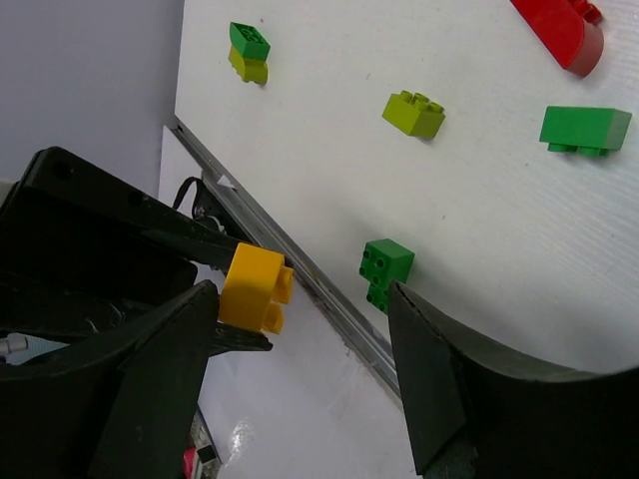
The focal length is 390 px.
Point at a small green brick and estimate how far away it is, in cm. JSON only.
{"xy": [247, 40], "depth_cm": 44.2}
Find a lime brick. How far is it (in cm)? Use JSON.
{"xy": [409, 112], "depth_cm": 28.1}
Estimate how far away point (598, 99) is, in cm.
21.8
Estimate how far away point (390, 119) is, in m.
0.30
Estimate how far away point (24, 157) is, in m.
0.65
